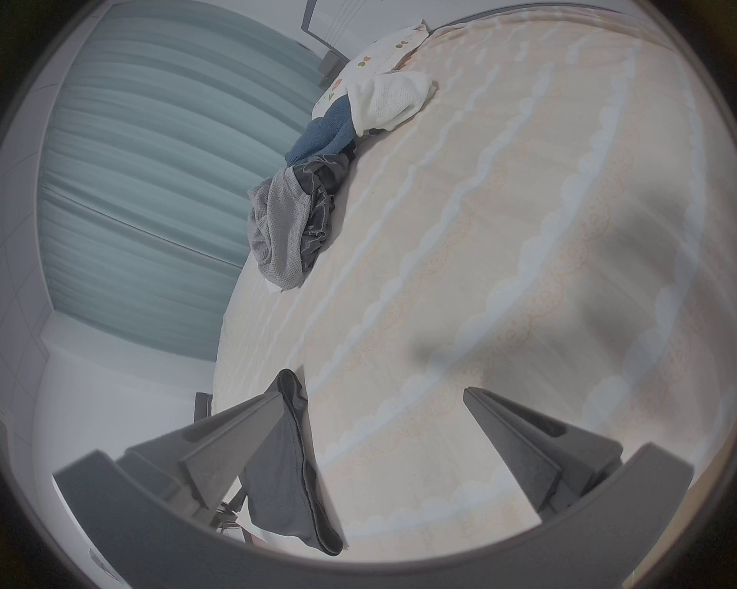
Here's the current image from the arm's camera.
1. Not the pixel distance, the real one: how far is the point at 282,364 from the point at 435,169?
The actual distance between the point at 282,364 and the point at 435,169 is close to 335mm.
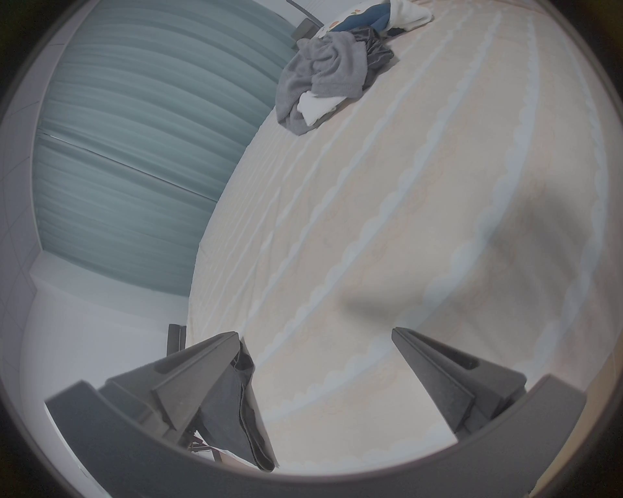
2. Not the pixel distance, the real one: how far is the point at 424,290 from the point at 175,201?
The actual distance between the point at 424,290 and the point at 175,201 is close to 1899mm.
